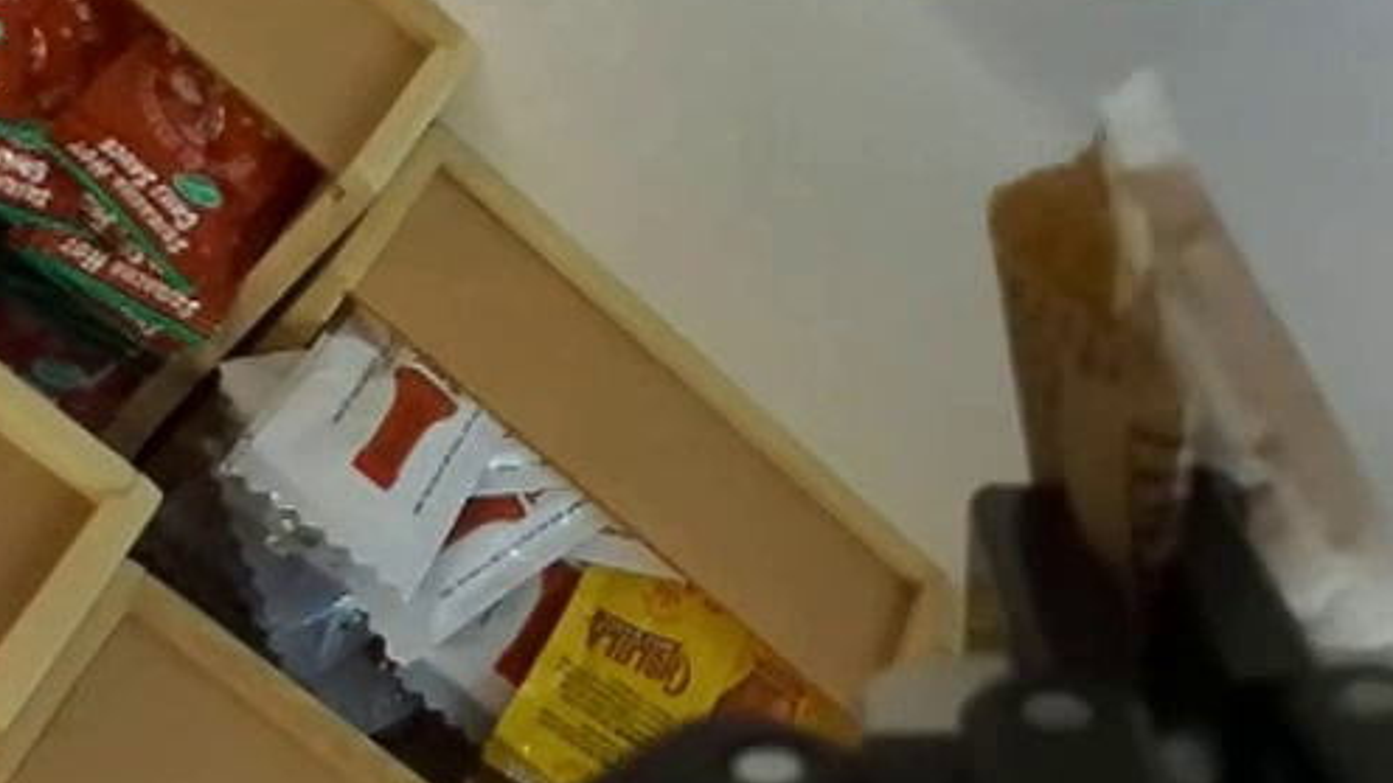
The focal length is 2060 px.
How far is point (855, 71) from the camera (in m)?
0.40
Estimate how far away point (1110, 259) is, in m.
0.16
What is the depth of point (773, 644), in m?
0.45
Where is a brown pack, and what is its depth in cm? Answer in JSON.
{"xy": [1096, 371], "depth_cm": 15.8}
